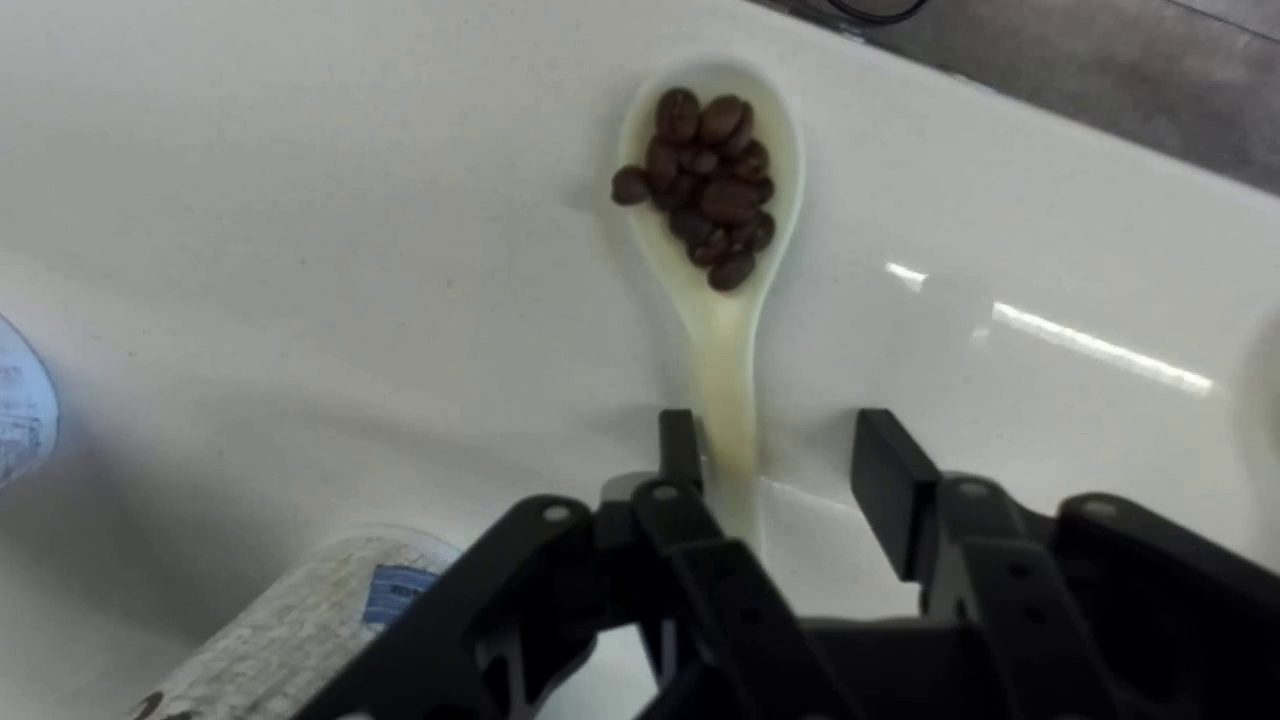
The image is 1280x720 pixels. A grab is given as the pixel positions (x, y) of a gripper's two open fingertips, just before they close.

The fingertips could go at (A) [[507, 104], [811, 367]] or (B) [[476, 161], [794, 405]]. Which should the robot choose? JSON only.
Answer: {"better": "A", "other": "slips"}

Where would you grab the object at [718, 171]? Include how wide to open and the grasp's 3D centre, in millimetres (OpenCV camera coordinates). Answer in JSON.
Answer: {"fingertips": [[501, 162], [904, 257]], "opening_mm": 86, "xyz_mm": [12, -32, 152]}

